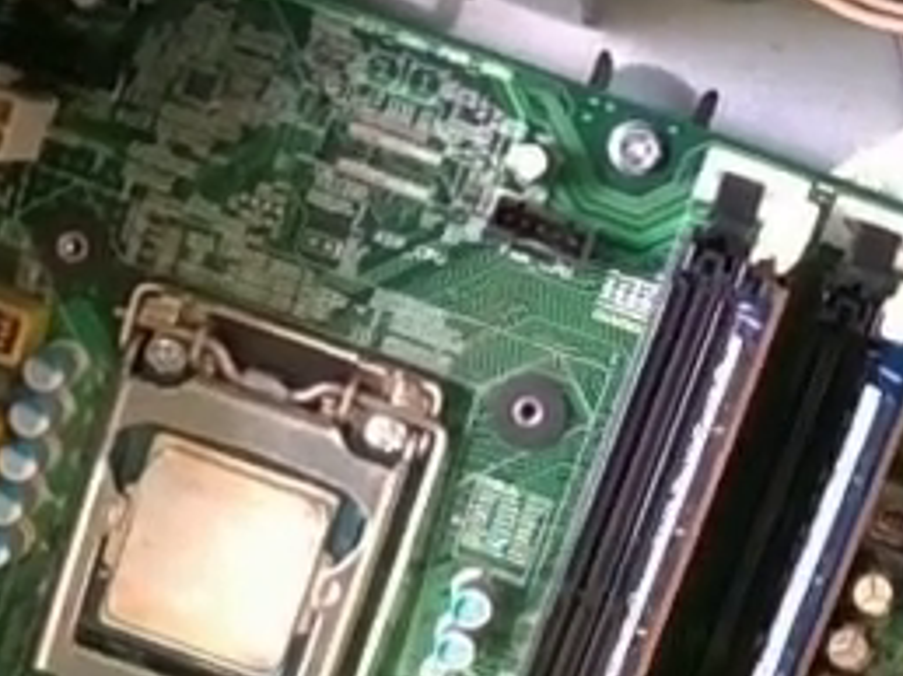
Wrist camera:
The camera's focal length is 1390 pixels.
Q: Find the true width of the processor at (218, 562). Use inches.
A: 1.2 inches
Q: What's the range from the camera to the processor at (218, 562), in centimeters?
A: 21.5 centimeters
